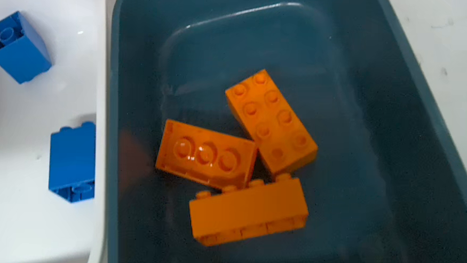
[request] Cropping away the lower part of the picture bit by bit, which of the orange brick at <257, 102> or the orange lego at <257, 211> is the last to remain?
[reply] the orange brick
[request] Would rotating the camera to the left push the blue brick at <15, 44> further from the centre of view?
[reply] no
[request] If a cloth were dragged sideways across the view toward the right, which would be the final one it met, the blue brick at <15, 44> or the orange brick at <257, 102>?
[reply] the orange brick
